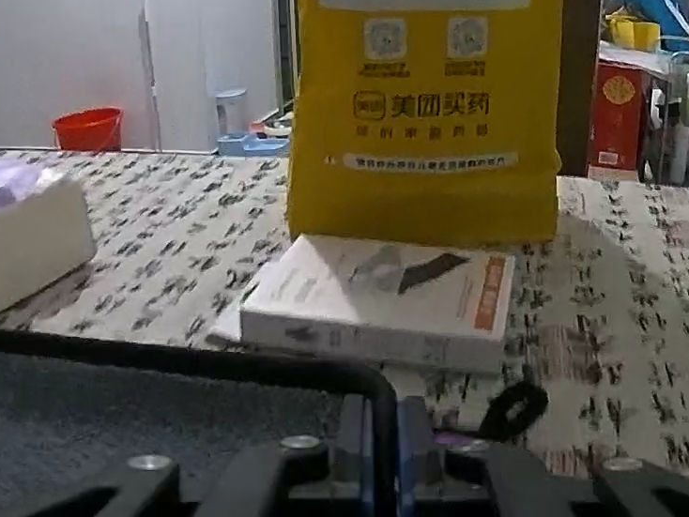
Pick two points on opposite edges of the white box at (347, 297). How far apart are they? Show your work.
Actual size ≈ 13.1 cm
Edges: (255, 288), (507, 314)
Apparent size = √((507 - 255)² + (314 - 288)²) = 253 px
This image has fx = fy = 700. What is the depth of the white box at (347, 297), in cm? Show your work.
Depth = focal length · actual size / apparent size = 700 · 13.1 / 253 = 36.2 cm
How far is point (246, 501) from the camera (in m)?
0.079
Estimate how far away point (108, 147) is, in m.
2.839
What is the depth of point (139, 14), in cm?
273.5
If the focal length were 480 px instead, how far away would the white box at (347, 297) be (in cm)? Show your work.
Depth = focal length · actual size / apparent size = 480 · 13.1 / 253 = 24.9 cm
